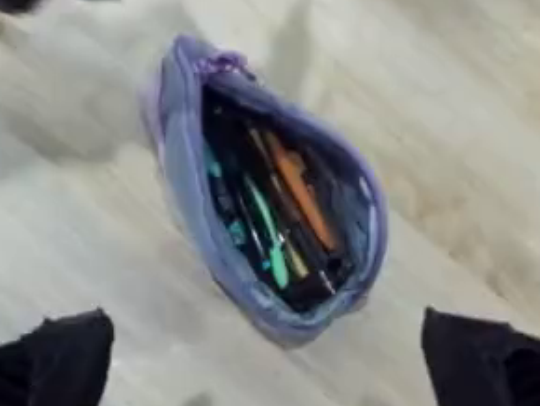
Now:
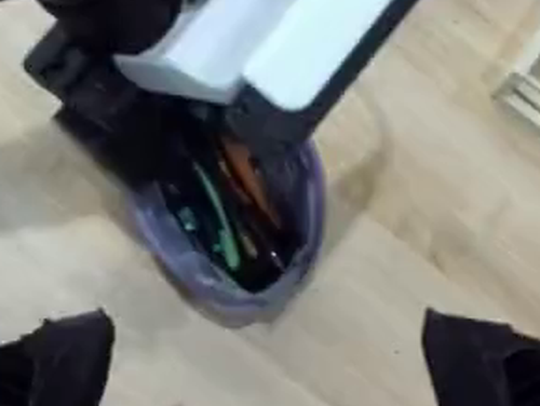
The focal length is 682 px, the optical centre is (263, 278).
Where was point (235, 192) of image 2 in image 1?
[286, 208]
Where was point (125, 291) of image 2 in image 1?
[170, 304]
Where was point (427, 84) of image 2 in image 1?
[494, 96]
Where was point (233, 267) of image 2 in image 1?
[282, 285]
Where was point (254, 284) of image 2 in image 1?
[302, 304]
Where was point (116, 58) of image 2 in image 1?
moved
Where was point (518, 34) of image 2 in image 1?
out of view
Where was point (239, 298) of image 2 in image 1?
[286, 320]
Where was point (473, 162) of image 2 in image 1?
out of view
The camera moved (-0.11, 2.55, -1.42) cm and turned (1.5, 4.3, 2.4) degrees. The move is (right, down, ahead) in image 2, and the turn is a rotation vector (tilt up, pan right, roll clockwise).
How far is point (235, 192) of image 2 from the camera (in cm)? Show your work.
Match in image 1: (286, 208)
Lens distortion: small
Without the rotation = (286, 208) rotated by (-1.5, -4.3, -2.4) degrees = (232, 226)
Parallax in y = 226 - 192 = 34 px
Pixels from centre = 226 - 278 = -52 px
Depth = (focal length * move down - pixels from centre * move ahead) / parallax = (682 * 2.55 - (-52) * (-1.42)) / 34 = (1739.1 - 73.84) / 34 = 1665.26 / 34 = 49.0 cm
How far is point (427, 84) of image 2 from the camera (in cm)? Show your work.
Match in image 1: (494, 96)
Lens distortion: small
Without the rotation = (494, 96) rotated by (-1.5, -4.3, -2.4) degrees = (430, 111)
Parallax in y = 111 - 84 = 27 px
Pixels from centre = 111 - 278 = -167 px
Depth = (focal length * move down - pixels from centre * move ahead) / parallax = (682 * 2.55 - (-167) * (-1.42)) / 27 = (1739.1 - 237.14) / 27 = 1501.96 / 27 = 55.6 cm
